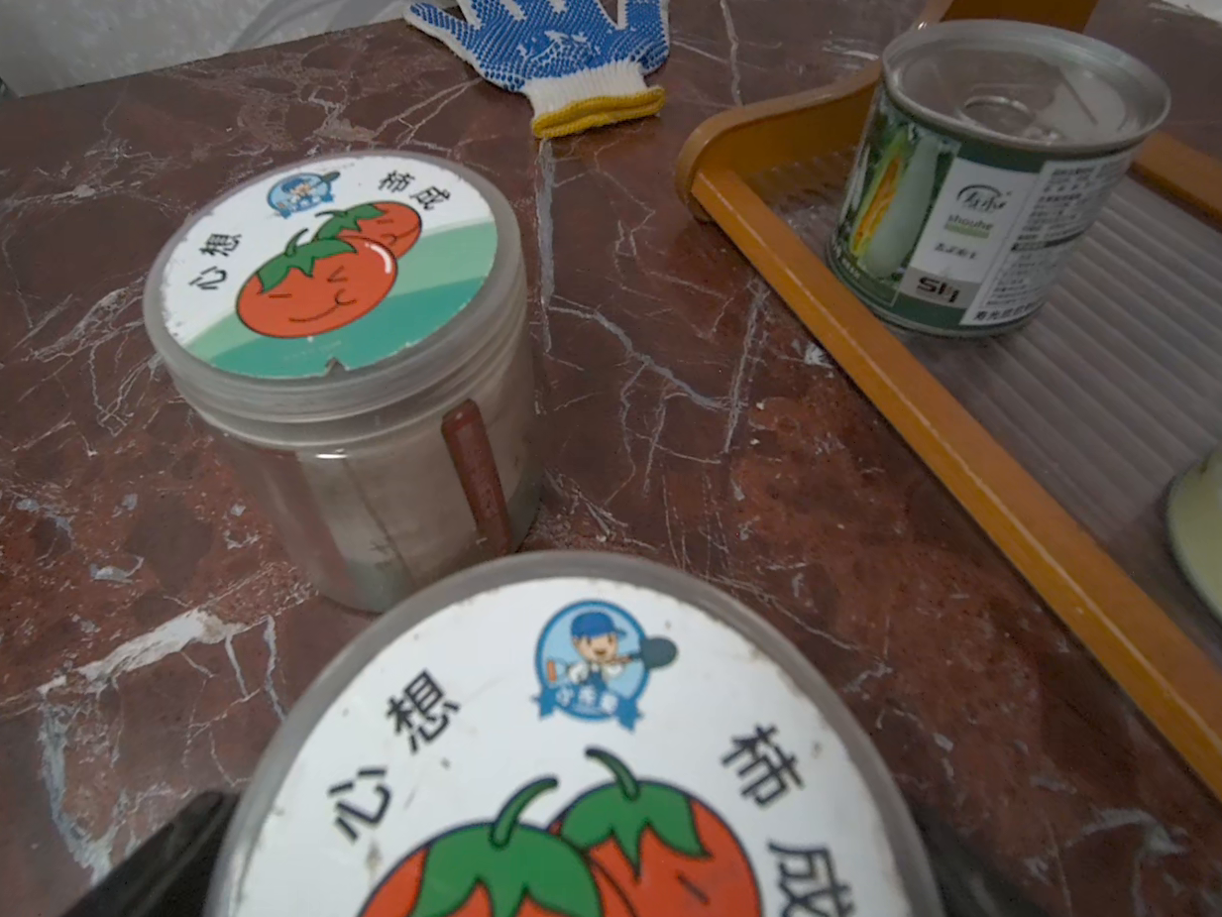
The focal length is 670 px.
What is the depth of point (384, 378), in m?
0.13
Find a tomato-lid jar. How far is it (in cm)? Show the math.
Location: (338, 291)
Edges: (228, 435), (526, 297)
Size in pixels = sqrt((526 - 228)^2 + (435 - 297)^2) = 328 px
True size ≈ 6.8 cm
Distance = focal length * true size / size in pixels = 670 * 6.8 / 328 = 13.9 cm
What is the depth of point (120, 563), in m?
0.21
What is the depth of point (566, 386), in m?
0.24
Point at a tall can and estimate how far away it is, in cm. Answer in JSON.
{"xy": [1012, 114], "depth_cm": 18.9}
